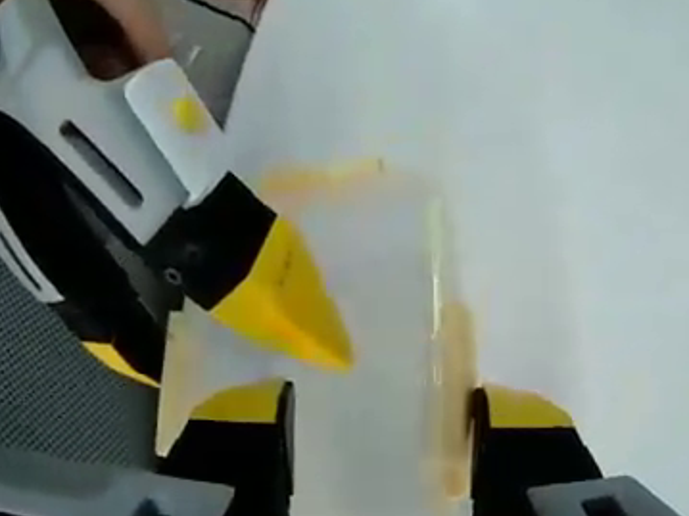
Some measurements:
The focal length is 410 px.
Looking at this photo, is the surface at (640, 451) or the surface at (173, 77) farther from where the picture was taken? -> the surface at (640, 451)
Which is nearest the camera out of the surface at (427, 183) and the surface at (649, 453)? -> the surface at (649, 453)
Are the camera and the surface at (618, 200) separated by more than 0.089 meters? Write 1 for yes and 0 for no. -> 1
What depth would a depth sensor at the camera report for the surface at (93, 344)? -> about 0.139 meters
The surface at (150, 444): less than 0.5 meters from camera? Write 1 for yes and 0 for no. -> 1
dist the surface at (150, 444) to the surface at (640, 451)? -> about 0.291 meters
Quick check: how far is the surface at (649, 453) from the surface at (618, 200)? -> about 0.136 meters
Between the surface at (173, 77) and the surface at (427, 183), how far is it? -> about 0.174 meters
